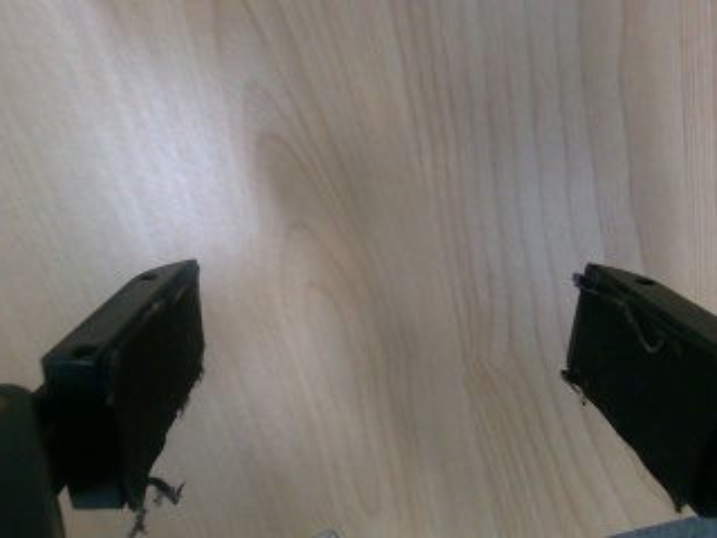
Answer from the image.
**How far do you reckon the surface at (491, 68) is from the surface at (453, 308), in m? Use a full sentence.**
The actual distance between the surface at (491, 68) and the surface at (453, 308) is close to 0.078 meters.

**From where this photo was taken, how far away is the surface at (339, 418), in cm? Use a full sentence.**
The surface at (339, 418) has a depth from the camera of 18.0 centimeters.

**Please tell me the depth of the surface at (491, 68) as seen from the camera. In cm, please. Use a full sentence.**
Looking through the camera, the surface at (491, 68) is about 14.7 centimeters away.

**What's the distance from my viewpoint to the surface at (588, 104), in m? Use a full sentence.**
The surface at (588, 104) sits 0.154 meters from the camera.

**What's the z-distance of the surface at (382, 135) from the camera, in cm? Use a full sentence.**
From the viewpoint of this photo, the surface at (382, 135) is 15.1 centimeters away.

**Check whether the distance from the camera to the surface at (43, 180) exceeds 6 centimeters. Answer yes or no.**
yes

